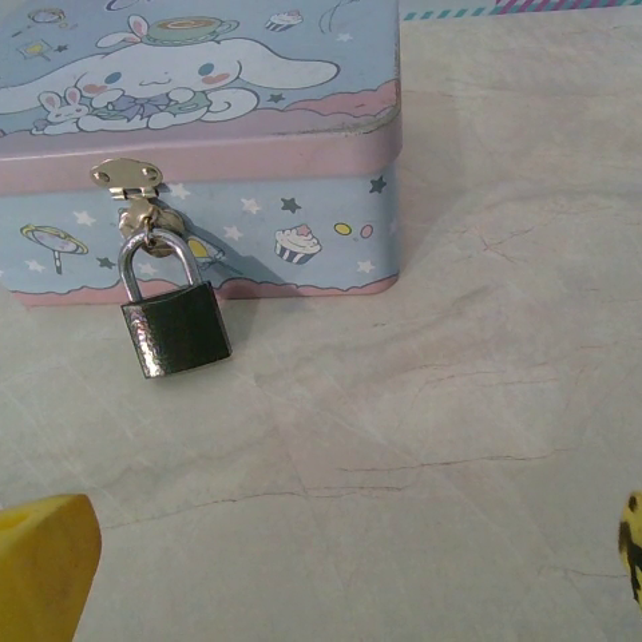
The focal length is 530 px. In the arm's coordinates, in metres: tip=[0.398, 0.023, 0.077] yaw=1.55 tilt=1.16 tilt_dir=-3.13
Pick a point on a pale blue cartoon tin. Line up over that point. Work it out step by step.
Pale blue cartoon tin: at (195, 147)
Where the gripper would land: (377, 603)
Error right in the picture ≈ -0.046 m
Error up in the picture ≈ 0.111 m
Picture right, in the arm's axes = (cos(yaw), sin(yaw)) = (cos(1.55), sin(1.55)) = (0.021, 1.000)
Picture up, in the arm's axes = (-sin(yaw), cos(yaw)) = (-1.000, 0.021)
Move = error right * picture right + error up * picture up = -0.046 * (0.021, 1.000) + 0.111 * (-1.000, 0.021) = (-0.112, -0.044) m
New position = tip + move = (0.398, 0.023) + (-0.112, -0.044) = (0.286, -0.021) m
Length of the move = sqrt((-0.112)^2 + (-0.044)^2) = 0.120 m
Lined up before the move (within 0.02 m)? 0.120 >= 0.02, so no
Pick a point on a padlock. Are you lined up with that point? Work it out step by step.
Padlock: at (173, 328)
Where the gripper would land: (377, 603)
Error right in the picture ≈ -0.067 m
Error up in the picture ≈ 0.085 m
Picture right, in the arm's axes = (cos(yaw), sin(yaw)) = (cos(1.55), sin(1.55)) = (0.021, 1.000)
Picture up, in the arm's axes = (-sin(yaw), cos(yaw)) = (-1.000, 0.021)
Move = error right * picture right + error up * picture up = -0.067 * (0.021, 1.000) + 0.085 * (-1.000, 0.021) = (-0.086, -0.065) m
New position = tip + move = (0.398, 0.023) + (-0.086, -0.065) = (0.312, -0.042) m
Length of the move = sqrt((-0.086)^2 + (-0.065)^2) = 0.108 m
Lined up (within 0.02 m)? 0.108 >= 0.02, so no
